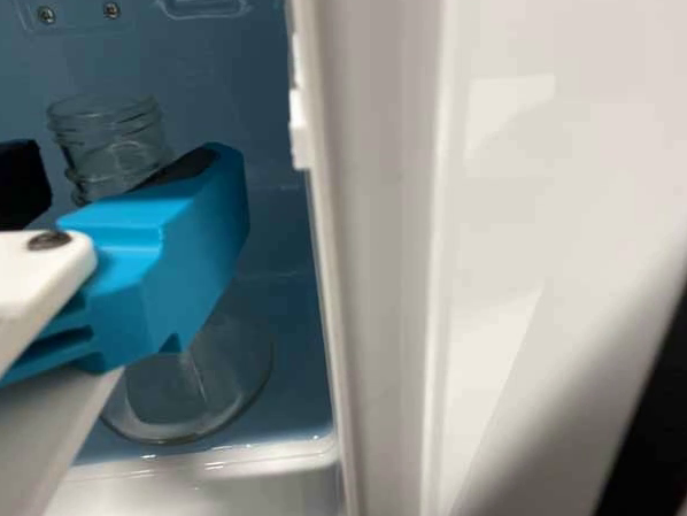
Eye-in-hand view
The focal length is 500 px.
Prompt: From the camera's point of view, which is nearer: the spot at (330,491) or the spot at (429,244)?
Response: spot at (429,244)

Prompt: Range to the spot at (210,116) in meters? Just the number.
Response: 0.261

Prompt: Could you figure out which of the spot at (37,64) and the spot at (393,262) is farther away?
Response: spot at (37,64)

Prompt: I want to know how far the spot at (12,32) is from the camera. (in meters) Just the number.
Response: 0.228

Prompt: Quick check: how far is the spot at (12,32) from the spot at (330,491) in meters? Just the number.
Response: 0.244

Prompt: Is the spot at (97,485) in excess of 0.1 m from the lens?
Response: Yes

